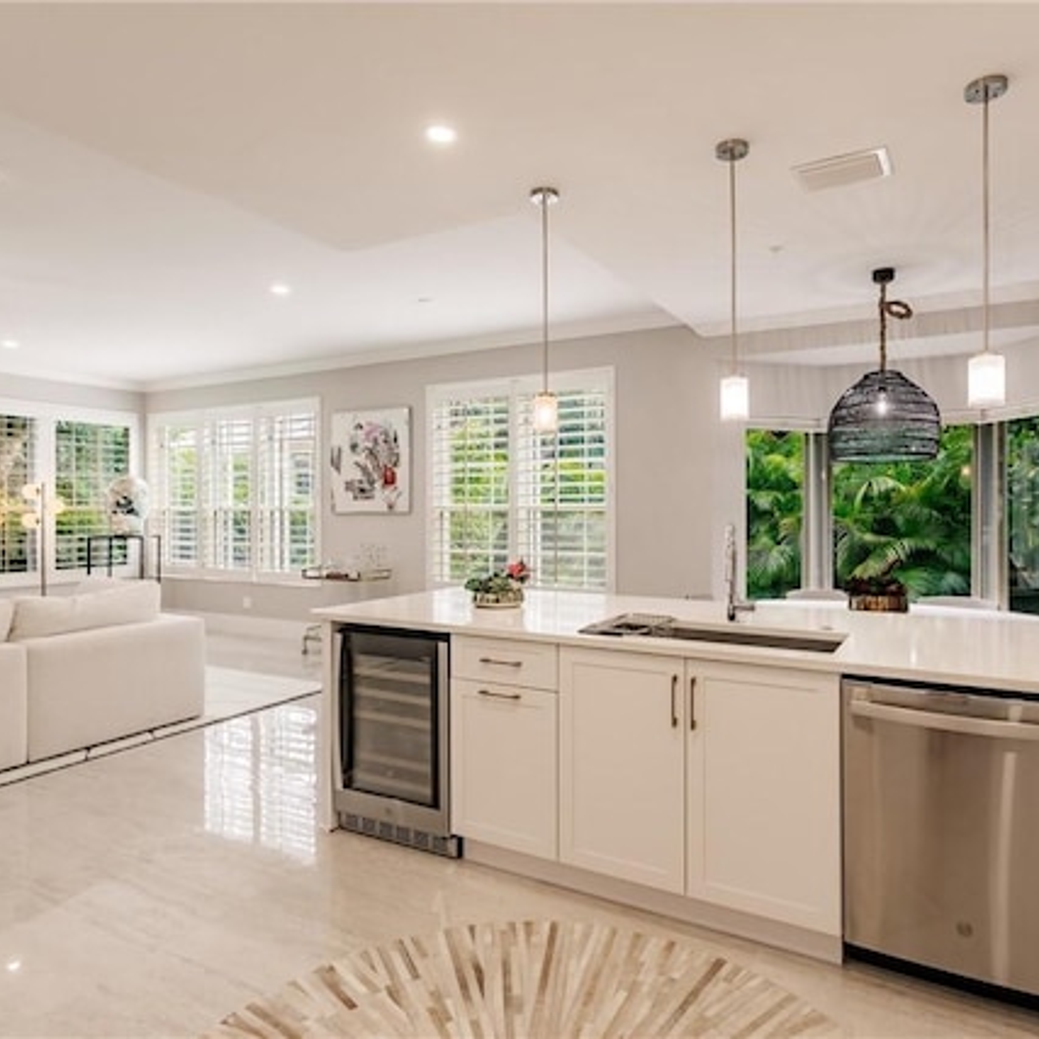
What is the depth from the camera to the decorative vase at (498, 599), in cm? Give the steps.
Edge pixels: (472, 602), (524, 599)
True size parallel to the image plane ≈ 23.1 cm
Size in pixels = √((524 - 472)² + (602 - 599)²) = 52 px
Focal length ≈ 740 px
Depth = focal length · true size / size in pixels = 740 · 23.1 / 52 = 328.7 cm
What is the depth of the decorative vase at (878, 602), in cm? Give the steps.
Edge pixels: (847, 602), (909, 602)
True size parallel to the image plane ≈ 28.2 cm
Size in pixels = 909 - 847 = 62 px
Depth = focal length · true size / size in pixels = 740 · 28.2 / 62 = 336.6 cm
